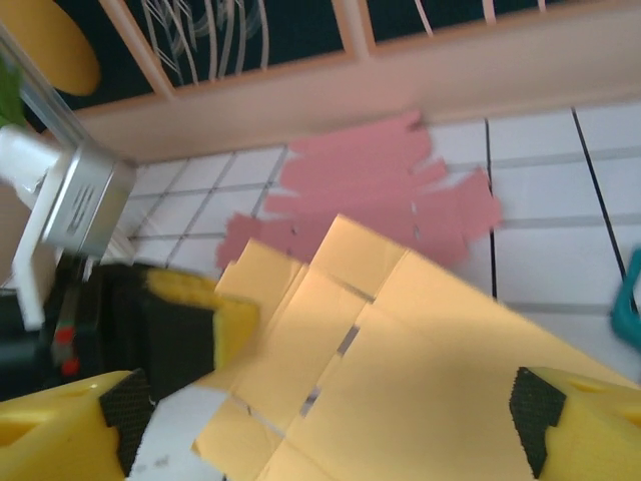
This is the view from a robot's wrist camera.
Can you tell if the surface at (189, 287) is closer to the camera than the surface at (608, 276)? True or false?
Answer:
true
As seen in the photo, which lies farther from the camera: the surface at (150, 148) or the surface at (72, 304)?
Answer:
surface at (150, 148)
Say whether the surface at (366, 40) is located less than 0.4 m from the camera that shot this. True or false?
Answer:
false
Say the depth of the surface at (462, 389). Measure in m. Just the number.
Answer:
0.211
